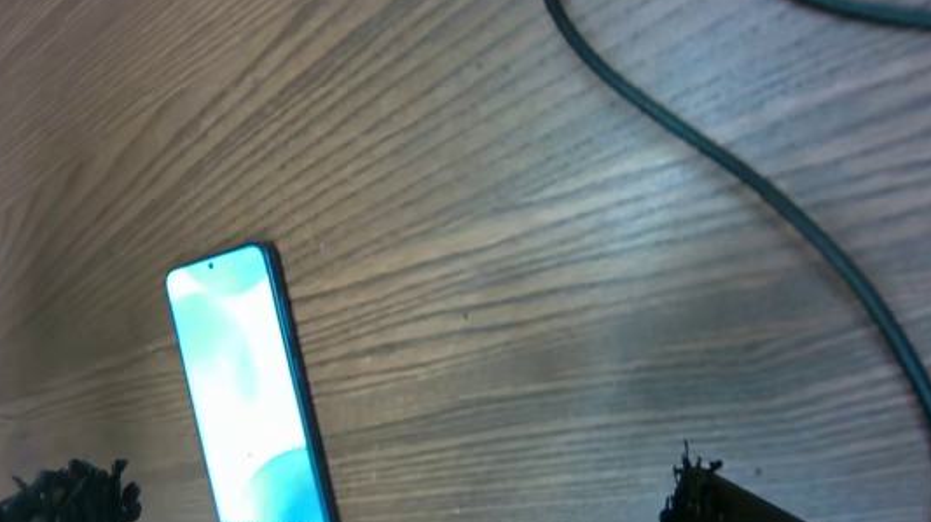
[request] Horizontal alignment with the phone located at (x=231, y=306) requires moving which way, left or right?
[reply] left
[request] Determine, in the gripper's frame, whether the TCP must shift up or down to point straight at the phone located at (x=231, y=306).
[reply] down
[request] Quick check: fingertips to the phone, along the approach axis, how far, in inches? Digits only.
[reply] 7.2
